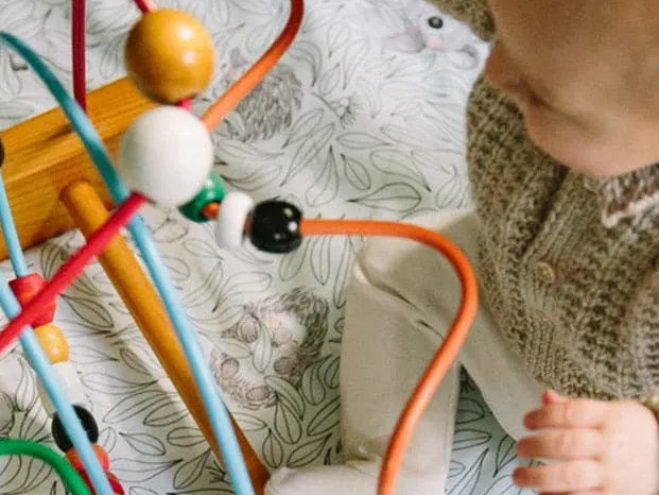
How far is the white bead near (167, 156) from me, looking through this camera? Answer: roughly 81.7 cm
Distance of the blue wire near (170, 304) relative to the white bead near (167, 156)? Answer: roughly 12.7 cm
The blue wire near (170, 304) — depth? Answer: roughly 93.6 cm
Give the depth of the orange wire near (419, 392) relative to the camera. Answer: roughly 92.5 cm
